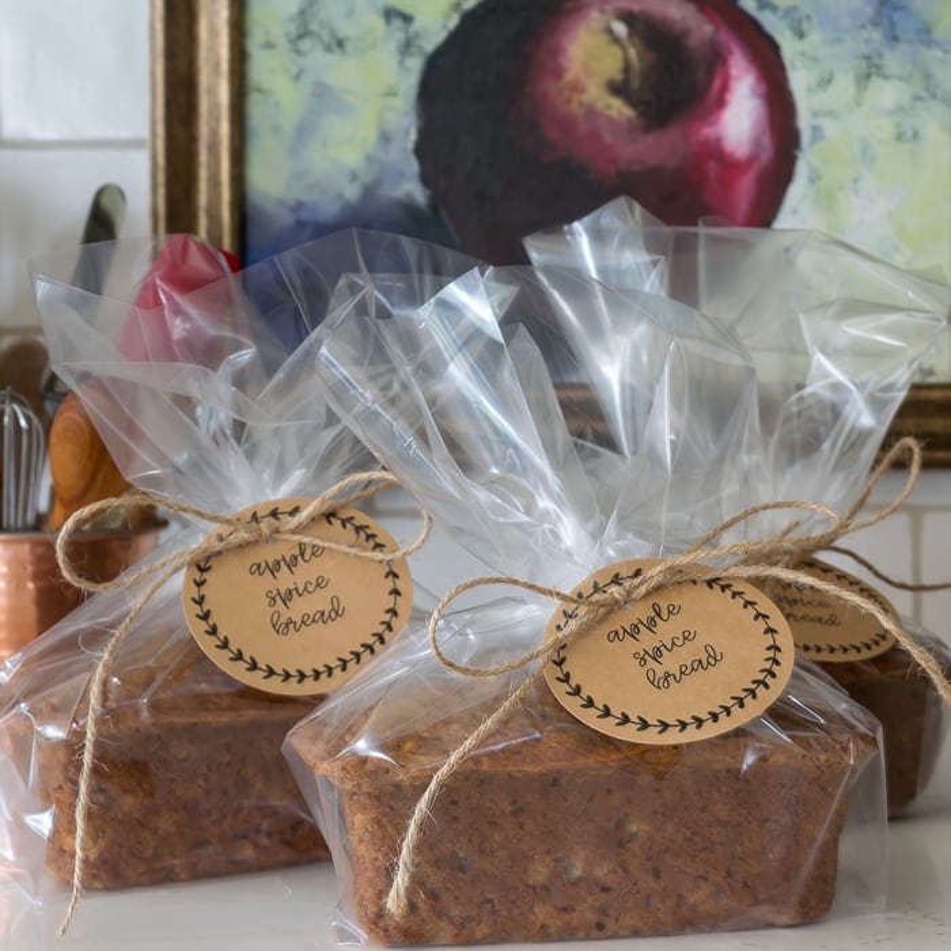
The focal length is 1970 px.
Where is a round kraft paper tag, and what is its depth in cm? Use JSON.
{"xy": [673, 658], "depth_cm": 52.9}
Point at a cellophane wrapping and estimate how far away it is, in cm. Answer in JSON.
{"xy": [557, 529], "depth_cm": 54.8}
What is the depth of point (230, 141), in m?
0.762
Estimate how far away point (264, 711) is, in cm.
58.0
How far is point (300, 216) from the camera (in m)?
0.765
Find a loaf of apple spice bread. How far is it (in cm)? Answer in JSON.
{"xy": [583, 823], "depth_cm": 52.0}
